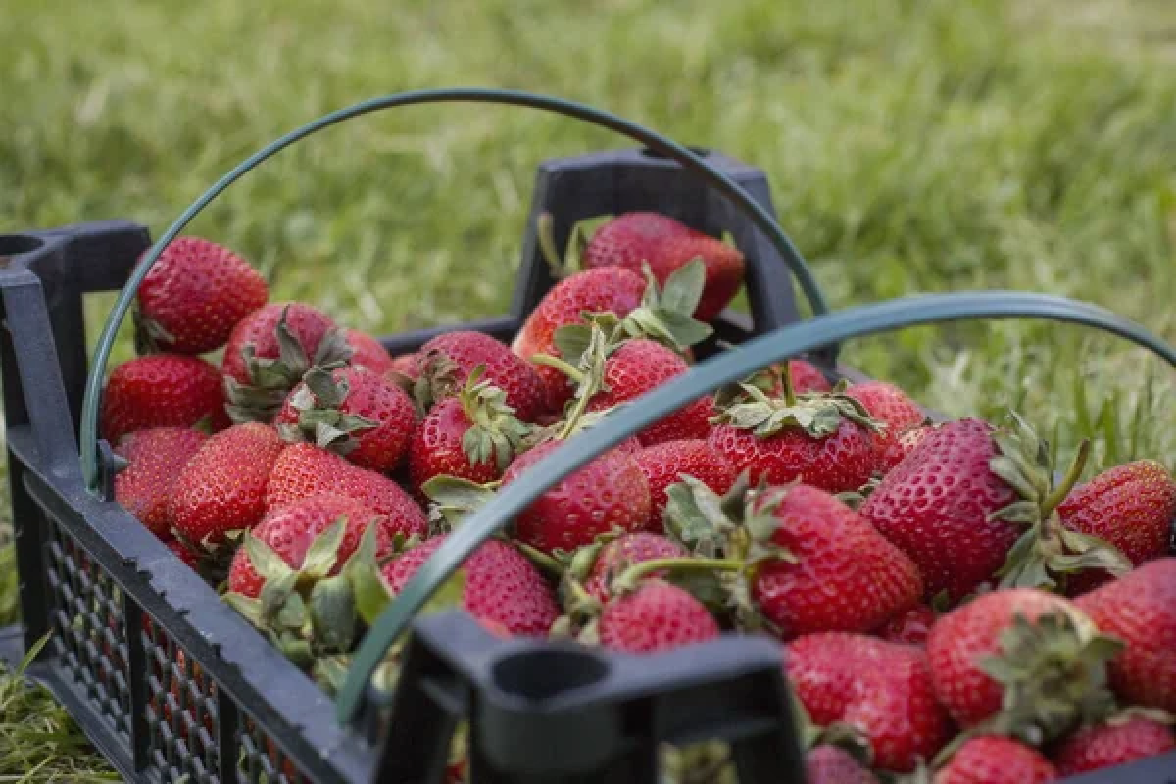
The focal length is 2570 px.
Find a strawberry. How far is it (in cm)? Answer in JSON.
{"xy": [1020, 663], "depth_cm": 54.9}
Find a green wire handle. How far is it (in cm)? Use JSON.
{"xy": [404, 100], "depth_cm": 67.4}
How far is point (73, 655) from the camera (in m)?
0.723
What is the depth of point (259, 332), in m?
0.738
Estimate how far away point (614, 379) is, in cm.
69.4
